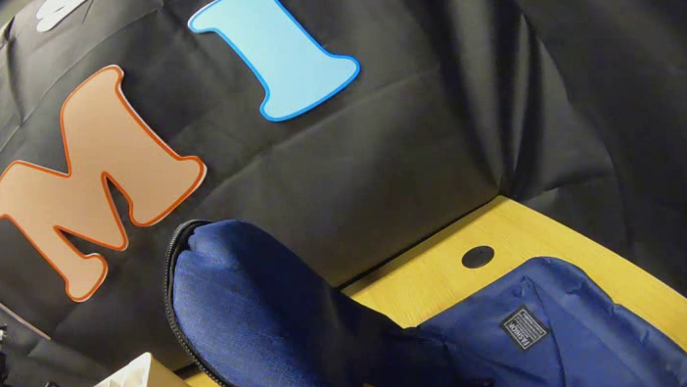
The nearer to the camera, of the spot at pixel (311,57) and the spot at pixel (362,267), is the spot at pixel (311,57).
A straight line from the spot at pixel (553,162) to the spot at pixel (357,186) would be 38.4 cm long.
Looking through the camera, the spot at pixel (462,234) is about 53.4 cm away.
